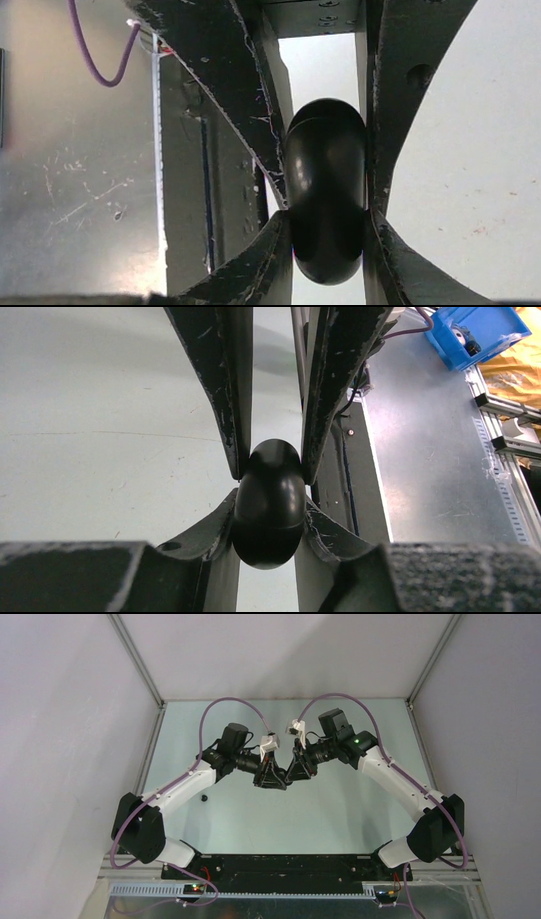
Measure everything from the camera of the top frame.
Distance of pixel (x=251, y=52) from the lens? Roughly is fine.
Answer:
11cm
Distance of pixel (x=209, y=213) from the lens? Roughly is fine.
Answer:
46cm
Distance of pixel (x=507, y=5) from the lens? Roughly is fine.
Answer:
35cm
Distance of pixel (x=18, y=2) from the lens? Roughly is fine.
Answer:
73cm
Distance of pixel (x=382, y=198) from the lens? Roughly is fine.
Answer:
15cm
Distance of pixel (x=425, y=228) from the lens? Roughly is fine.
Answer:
35cm
